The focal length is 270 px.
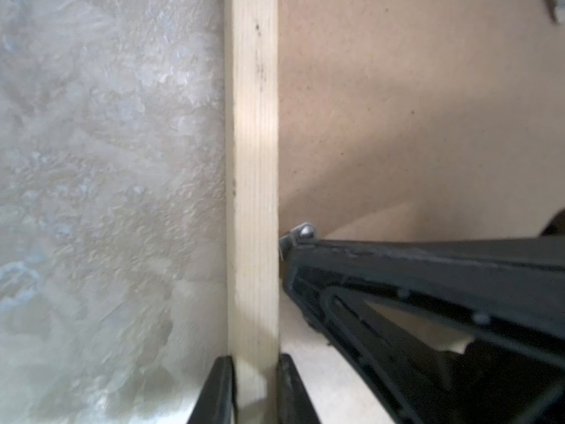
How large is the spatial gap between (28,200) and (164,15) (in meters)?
0.074

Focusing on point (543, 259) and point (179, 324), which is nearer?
point (543, 259)

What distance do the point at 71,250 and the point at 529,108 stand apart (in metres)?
0.202

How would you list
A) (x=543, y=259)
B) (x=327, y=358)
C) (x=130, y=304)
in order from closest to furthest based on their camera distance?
(x=543, y=259)
(x=130, y=304)
(x=327, y=358)

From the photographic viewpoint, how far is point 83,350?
86mm

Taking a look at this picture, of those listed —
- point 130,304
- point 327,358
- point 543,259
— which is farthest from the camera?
point 327,358

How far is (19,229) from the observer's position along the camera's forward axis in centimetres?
7.9

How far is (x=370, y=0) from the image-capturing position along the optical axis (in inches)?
4.38

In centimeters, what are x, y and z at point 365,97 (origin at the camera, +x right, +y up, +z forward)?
(3.2, 4.2, 11.2)

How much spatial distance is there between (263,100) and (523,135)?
0.130m

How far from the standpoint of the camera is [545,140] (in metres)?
0.144

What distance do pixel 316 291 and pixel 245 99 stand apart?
5.9 centimetres

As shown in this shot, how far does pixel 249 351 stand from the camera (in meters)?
0.083

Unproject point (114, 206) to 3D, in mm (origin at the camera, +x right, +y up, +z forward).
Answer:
(-58, 2, 88)

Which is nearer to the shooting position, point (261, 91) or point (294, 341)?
point (261, 91)

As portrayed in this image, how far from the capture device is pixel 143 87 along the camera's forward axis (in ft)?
0.292

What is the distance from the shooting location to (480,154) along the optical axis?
0.132m

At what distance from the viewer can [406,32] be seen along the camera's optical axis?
4.63 inches

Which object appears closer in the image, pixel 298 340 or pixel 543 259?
pixel 543 259

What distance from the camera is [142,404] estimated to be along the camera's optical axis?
0.093 metres

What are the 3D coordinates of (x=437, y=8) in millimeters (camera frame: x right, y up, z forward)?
(64, 79, 122)

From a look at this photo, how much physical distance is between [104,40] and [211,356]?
110 mm

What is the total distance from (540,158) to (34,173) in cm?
21.2
